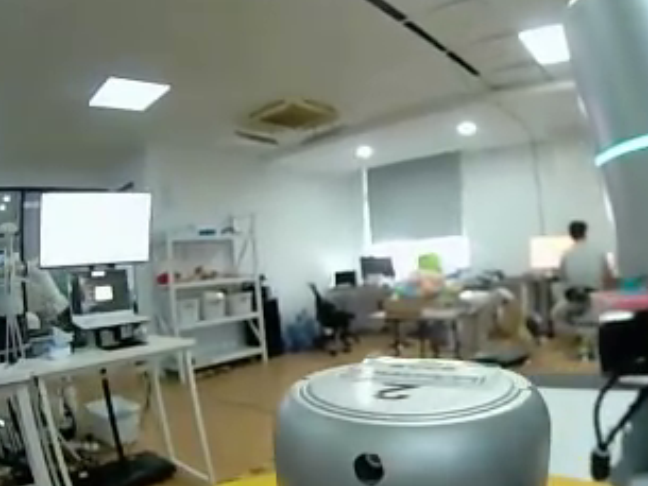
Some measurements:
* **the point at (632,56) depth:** 0.19 meters
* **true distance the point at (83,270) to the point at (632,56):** 2.35 meters
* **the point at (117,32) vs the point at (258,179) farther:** The point at (258,179)
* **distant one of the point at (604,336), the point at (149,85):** The point at (149,85)
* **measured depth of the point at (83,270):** 2.06 meters
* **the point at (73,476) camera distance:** 1.93 meters
